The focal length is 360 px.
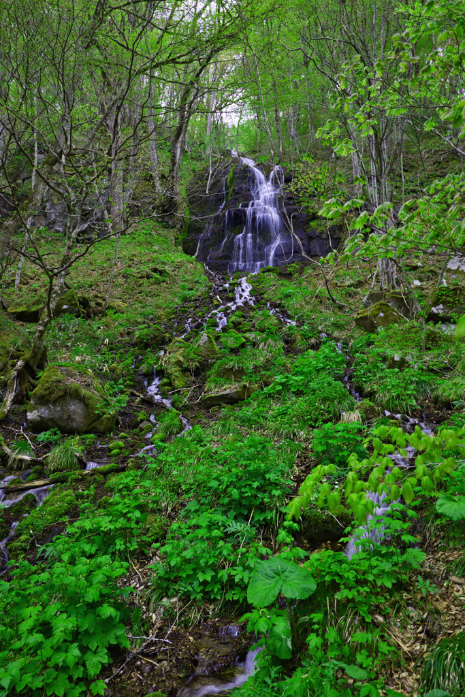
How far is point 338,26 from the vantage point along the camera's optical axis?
9.10 meters

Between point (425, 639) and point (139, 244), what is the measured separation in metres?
14.8

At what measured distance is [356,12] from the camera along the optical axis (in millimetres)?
7430

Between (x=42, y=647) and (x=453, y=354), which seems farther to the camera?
(x=453, y=354)

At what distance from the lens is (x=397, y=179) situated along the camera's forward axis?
1573cm

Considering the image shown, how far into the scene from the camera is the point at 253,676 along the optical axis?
2.42 metres

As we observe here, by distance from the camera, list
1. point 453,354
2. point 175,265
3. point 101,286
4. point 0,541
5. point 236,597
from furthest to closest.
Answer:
point 175,265, point 101,286, point 453,354, point 0,541, point 236,597

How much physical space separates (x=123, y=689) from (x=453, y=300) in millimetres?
7839

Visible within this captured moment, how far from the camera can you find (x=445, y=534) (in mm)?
3066

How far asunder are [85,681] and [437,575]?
9.04ft

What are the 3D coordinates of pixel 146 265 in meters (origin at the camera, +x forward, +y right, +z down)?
(13.07, -3.17, -3.05)

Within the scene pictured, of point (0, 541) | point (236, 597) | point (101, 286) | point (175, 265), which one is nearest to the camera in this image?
point (236, 597)

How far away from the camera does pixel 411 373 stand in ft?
18.1

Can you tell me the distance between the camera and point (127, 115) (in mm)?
13641

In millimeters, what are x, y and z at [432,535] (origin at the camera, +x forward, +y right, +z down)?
(3111, 1744, 1629)

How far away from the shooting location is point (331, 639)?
97.1 inches

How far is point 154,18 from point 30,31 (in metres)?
2.30

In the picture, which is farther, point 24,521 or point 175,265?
point 175,265

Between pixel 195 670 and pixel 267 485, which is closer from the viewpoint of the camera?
pixel 195 670

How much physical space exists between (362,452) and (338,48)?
10.1 metres

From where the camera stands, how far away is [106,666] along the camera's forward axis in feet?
8.91

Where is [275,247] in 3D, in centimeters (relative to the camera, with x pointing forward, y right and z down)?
(1550, 186, -439)

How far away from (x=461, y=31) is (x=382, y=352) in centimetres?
435
